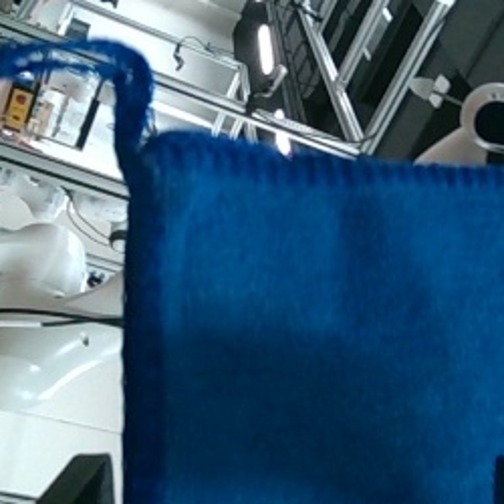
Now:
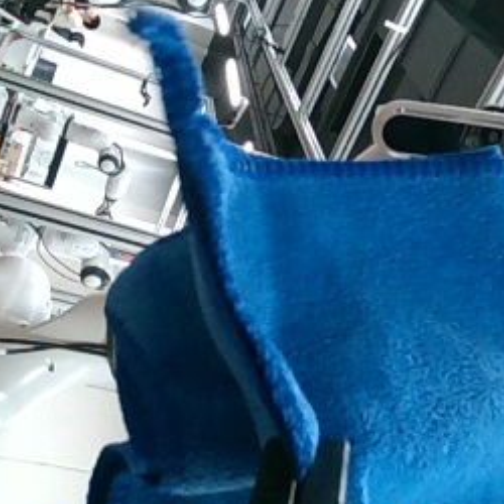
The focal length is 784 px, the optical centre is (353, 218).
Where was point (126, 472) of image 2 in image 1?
moved
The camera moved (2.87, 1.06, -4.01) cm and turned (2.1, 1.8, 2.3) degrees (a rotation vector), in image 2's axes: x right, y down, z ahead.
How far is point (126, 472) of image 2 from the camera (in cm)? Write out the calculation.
Same point in image 1: it moved, so can't triangulate
Depth ≈ 16.9 cm
